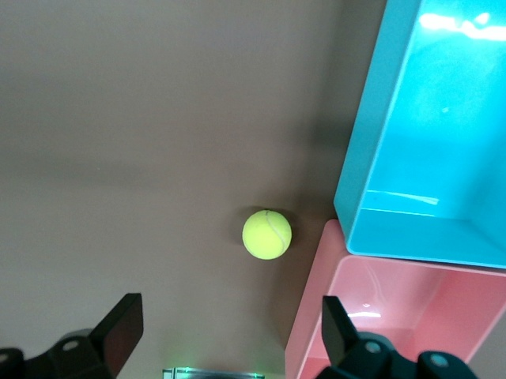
Q: Which way should the gripper drift, right or left, to bump into the blue bin @ column 421, row 195?
A: Right.
Q: To tow the blue bin @ column 421, row 195 toward the nearer side edge of the picture, do you pull it left?
A: No.
